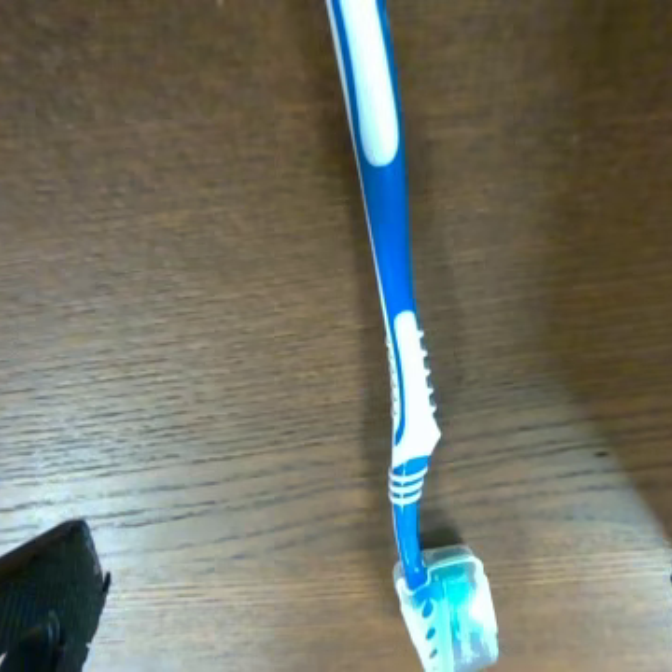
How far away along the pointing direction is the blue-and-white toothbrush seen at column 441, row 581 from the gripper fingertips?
around 4.3 centimeters
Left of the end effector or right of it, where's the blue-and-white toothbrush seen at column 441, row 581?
right
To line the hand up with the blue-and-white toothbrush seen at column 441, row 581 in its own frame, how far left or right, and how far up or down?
right by 1.3 centimeters, down by 5.5 centimeters
